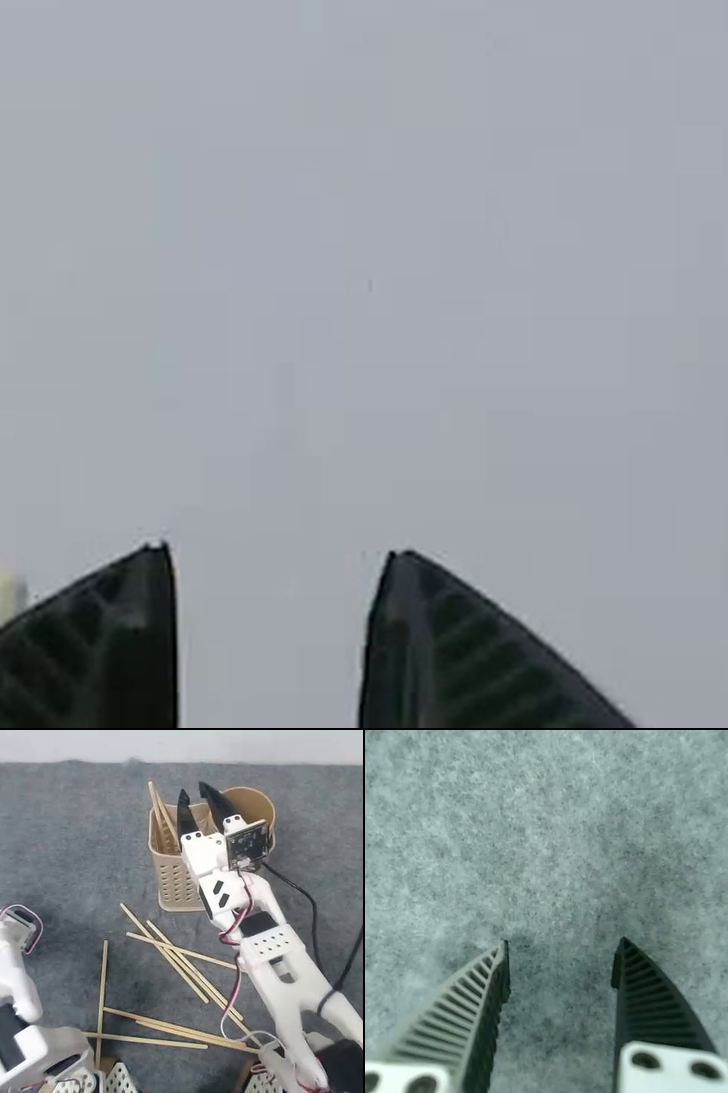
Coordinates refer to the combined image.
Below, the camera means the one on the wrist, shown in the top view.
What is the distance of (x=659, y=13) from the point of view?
0.333 m

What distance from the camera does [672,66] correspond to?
336 mm

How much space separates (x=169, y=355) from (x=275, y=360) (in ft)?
0.116

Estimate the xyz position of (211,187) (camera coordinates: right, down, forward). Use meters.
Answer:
(-0.045, -0.052, 0.385)

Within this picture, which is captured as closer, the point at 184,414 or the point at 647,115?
the point at 647,115

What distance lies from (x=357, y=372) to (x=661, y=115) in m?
0.112

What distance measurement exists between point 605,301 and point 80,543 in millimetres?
192

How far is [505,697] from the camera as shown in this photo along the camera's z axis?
102 millimetres

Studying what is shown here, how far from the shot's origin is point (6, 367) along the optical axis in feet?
1.399

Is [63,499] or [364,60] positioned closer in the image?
[364,60]

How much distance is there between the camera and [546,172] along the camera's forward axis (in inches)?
13.91

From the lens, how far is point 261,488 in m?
0.409

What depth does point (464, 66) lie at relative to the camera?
13.85 inches

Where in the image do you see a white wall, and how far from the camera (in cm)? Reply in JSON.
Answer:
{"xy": [340, 51], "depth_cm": 36.2}

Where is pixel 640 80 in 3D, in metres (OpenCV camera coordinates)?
(0.070, -0.072, 0.339)

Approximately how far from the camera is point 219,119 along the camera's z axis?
379 mm

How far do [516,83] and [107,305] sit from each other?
0.144m
